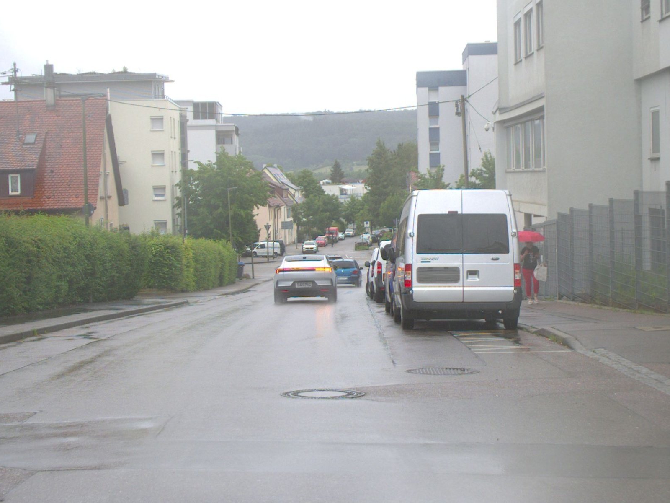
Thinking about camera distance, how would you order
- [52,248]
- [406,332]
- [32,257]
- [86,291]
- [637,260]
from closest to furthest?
[406,332] → [637,260] → [32,257] → [52,248] → [86,291]

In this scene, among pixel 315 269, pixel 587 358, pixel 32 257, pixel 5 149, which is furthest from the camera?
pixel 5 149

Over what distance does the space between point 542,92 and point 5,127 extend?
95.8ft

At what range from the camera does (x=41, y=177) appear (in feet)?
219

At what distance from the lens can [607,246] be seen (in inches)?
1223

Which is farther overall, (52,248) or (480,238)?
(52,248)

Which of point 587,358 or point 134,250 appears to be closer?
point 587,358

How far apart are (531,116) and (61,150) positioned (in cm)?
2423

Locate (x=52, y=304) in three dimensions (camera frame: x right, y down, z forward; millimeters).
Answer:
(-6841, 1272, 34641)

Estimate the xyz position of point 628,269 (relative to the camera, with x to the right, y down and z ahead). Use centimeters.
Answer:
(584, 36, 2864)

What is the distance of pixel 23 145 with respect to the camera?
224ft

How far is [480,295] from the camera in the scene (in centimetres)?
2310

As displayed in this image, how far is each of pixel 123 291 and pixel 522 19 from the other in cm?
2135

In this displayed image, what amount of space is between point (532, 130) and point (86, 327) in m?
29.5

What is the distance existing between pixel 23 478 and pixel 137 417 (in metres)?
3.13

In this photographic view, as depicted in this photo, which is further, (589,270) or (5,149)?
(5,149)

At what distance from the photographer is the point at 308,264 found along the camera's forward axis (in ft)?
145

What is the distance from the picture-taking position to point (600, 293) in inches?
1264

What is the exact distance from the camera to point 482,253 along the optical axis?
23.1 meters

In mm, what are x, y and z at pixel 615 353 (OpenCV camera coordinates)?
(3417, 1232, 17529)

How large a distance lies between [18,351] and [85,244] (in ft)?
53.8

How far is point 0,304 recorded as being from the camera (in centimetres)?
2929

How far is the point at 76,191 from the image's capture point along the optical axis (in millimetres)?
66752
